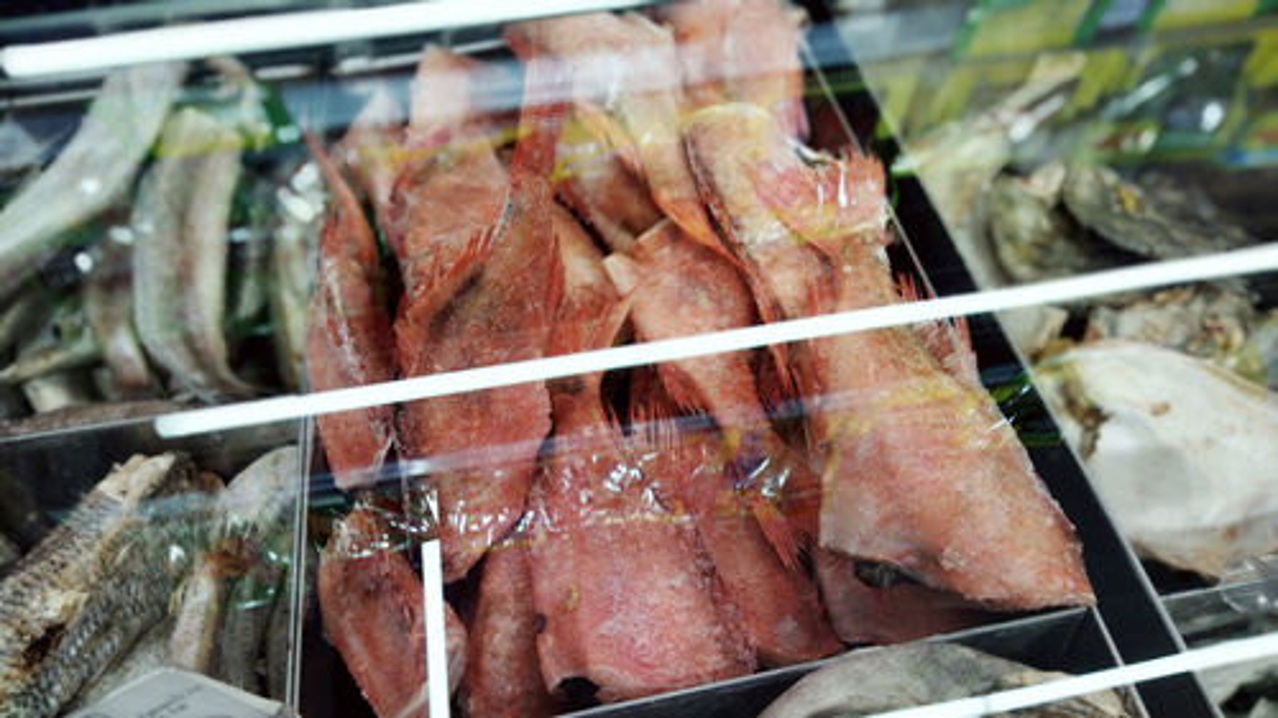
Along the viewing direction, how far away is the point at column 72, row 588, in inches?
approximately 23.9 inches
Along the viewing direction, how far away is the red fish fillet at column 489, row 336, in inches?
approximately 24.6 inches
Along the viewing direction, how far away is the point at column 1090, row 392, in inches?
approximately 30.1 inches
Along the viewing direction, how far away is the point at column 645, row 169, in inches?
approximately 27.8 inches
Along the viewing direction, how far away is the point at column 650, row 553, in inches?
approximately 23.3 inches
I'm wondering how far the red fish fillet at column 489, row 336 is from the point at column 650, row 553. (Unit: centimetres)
approximately 13.6 centimetres
